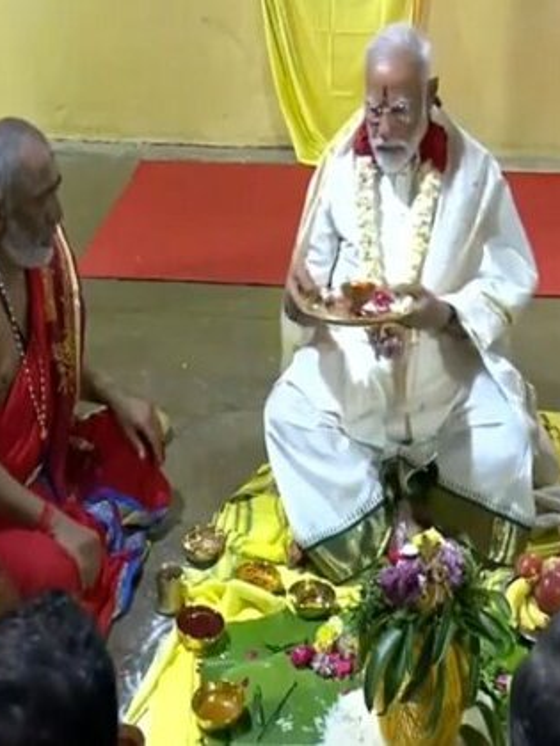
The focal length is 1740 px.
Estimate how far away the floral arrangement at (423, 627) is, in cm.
269.1
